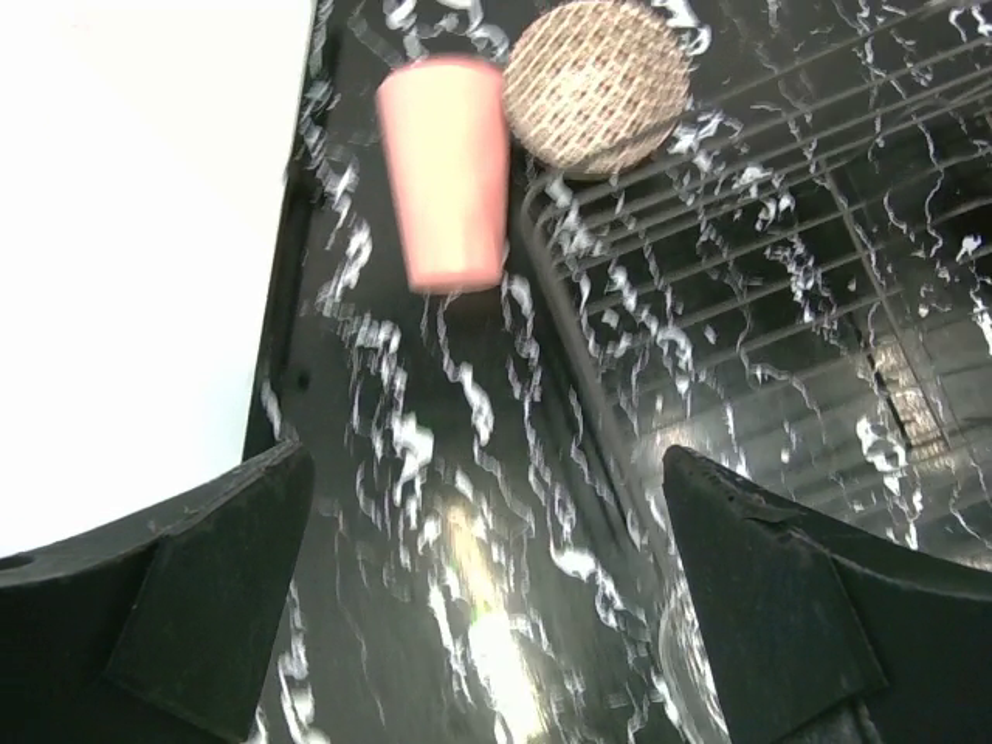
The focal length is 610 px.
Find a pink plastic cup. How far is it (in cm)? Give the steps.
Position in the image: (445, 138)
Opposite edges: (390, 180), (507, 167)
Size in the image = sqrt((507 - 390)^2 + (180 - 167)^2) = 118 px
Physical size: about 7.6 cm
Depth = focal length * physical size / size in the image = 610 * 7.6 / 118 = 39.3 cm
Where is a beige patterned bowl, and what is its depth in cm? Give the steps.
Position in the image: (597, 70)
Opposite edges: (506, 88), (687, 88)
Size in the image = 687 - 506 = 181 px
Physical size: about 11.3 cm
Depth = focal length * physical size / size in the image = 610 * 11.3 / 181 = 38.1 cm
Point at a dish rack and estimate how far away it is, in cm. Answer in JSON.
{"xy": [831, 179], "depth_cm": 42.1}
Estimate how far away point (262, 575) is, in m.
0.115
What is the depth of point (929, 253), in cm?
41.0
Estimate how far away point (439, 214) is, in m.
0.373
